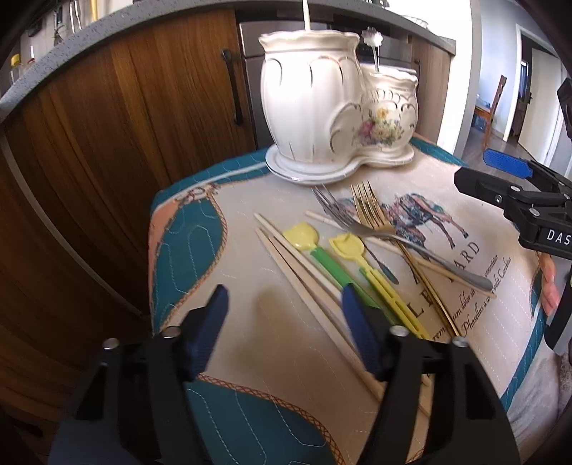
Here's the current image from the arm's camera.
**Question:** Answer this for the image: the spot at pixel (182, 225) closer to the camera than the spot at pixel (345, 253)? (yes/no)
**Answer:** no

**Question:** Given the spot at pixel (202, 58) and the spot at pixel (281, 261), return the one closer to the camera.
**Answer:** The spot at pixel (281, 261) is closest.

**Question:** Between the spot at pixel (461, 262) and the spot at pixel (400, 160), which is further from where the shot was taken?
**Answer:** The more distant is the spot at pixel (400, 160).

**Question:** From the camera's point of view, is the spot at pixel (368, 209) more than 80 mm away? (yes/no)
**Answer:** yes

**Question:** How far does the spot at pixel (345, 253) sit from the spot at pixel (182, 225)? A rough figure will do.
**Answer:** The distance is about 147 mm.

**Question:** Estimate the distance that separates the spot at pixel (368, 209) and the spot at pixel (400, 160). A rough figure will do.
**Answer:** Close to 81 mm.

